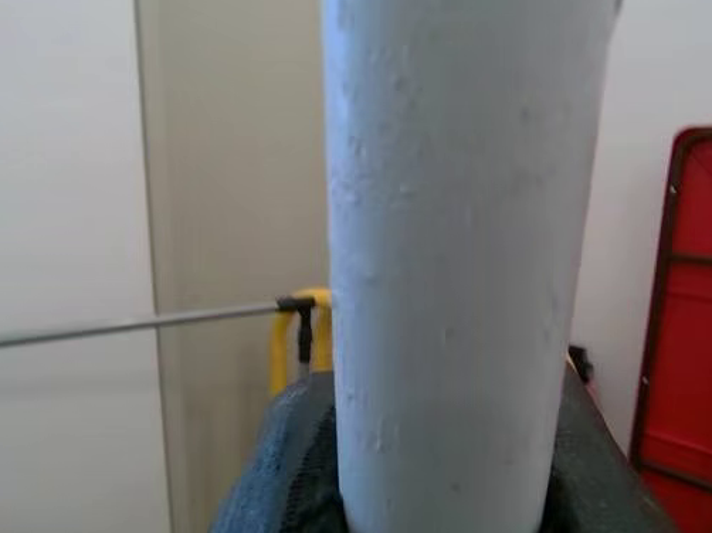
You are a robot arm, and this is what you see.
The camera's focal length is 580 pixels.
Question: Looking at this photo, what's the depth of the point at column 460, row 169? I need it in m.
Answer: around 0.053m

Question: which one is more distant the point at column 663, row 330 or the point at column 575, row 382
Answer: the point at column 663, row 330

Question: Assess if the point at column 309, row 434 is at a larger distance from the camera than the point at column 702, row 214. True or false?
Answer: false

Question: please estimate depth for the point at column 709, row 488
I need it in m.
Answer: around 0.974m

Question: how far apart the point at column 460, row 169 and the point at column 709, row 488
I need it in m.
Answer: around 1.171m

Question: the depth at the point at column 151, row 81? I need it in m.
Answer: around 0.966m

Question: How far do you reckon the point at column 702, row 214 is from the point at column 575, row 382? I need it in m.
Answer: around 1.022m

